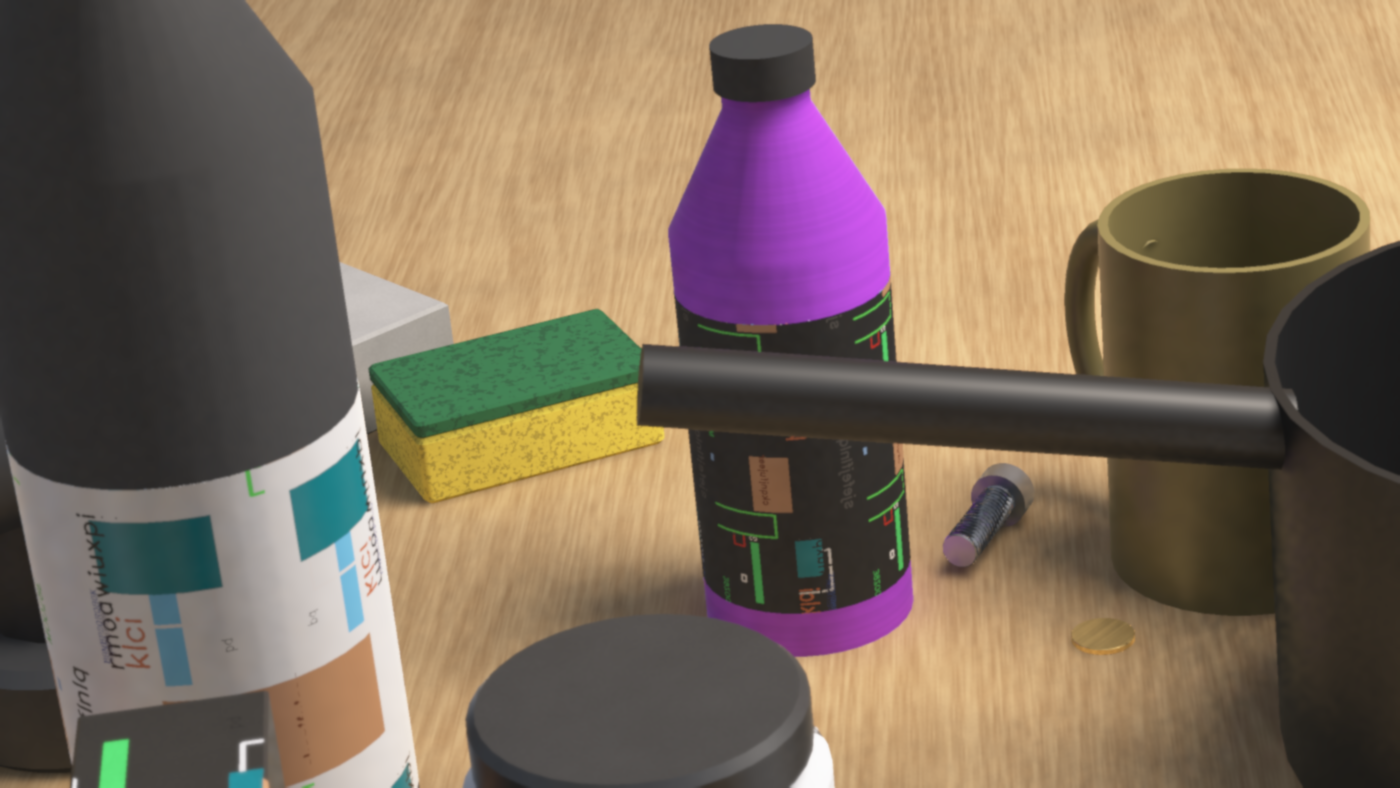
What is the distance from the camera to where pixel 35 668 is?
92.3cm

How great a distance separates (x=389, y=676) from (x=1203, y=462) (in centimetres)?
22.0

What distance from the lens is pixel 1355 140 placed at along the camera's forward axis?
129.5 centimetres

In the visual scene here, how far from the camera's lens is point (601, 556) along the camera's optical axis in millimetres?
1028

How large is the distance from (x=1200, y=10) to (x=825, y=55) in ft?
0.573

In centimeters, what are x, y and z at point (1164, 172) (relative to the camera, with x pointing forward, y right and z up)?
(128.3, 18.8, 9.0)

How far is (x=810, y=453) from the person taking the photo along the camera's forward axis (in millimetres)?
928

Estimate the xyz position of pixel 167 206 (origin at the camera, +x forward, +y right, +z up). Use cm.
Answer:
(72.1, -12.1, 4.3)

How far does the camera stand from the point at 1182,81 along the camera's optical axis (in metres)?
1.376

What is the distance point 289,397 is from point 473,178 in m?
0.601

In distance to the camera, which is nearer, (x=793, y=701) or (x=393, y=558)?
(x=793, y=701)

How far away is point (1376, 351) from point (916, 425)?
172 millimetres

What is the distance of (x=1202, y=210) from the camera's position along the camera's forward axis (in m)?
0.982

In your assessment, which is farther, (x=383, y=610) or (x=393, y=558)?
(x=393, y=558)

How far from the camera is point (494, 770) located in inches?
25.05

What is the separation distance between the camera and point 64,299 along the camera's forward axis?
2.395ft

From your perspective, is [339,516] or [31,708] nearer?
[339,516]
